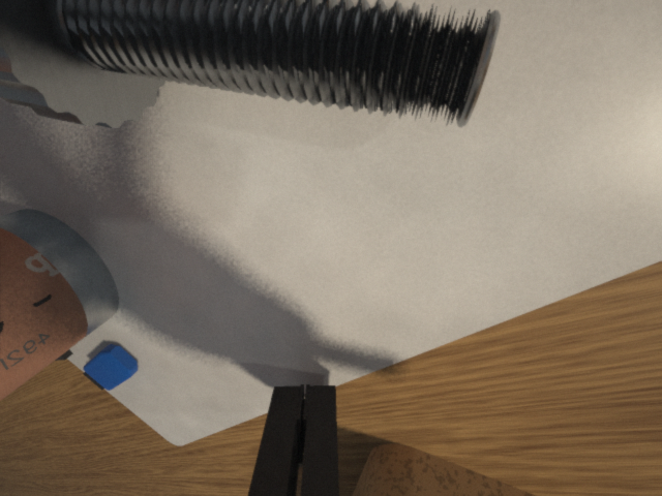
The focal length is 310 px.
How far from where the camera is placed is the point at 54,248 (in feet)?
0.39

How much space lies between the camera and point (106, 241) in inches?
4.85

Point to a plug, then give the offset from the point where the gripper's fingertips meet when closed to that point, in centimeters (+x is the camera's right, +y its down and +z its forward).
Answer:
(111, 367), offset (-10.0, 0.0, 3.8)

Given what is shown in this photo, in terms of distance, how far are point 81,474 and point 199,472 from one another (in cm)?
19.7

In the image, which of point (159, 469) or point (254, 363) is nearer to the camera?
point (254, 363)

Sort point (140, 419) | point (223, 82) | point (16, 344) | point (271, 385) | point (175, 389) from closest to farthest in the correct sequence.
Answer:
1. point (223, 82)
2. point (16, 344)
3. point (271, 385)
4. point (175, 389)
5. point (140, 419)

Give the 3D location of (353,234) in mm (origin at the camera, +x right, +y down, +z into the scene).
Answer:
(6, -4, 89)

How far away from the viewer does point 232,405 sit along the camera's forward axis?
154mm

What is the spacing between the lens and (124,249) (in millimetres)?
122

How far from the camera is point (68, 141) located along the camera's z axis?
0.10 metres

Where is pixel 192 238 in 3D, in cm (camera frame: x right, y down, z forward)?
(-4.8, -0.3, 10.8)

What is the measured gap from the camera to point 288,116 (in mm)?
78

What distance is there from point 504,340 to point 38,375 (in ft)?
0.94

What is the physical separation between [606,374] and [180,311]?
0.15m

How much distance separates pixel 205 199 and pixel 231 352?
69 millimetres

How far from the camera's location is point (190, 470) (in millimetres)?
216

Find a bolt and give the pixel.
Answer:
(238, 52)

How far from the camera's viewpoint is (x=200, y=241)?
0.11 metres
